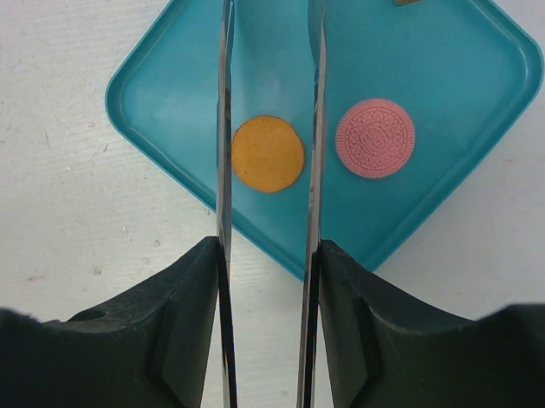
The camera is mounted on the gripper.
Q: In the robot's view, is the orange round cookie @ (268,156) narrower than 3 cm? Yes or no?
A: No
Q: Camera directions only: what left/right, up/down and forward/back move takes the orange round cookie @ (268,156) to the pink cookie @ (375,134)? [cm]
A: right 6.1 / up 1.2 / back 0.1
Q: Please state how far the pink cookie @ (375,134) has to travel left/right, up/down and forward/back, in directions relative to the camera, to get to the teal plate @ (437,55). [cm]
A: right 3.5 / up 4.5 / back 0.1
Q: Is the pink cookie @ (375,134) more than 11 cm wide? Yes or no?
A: No
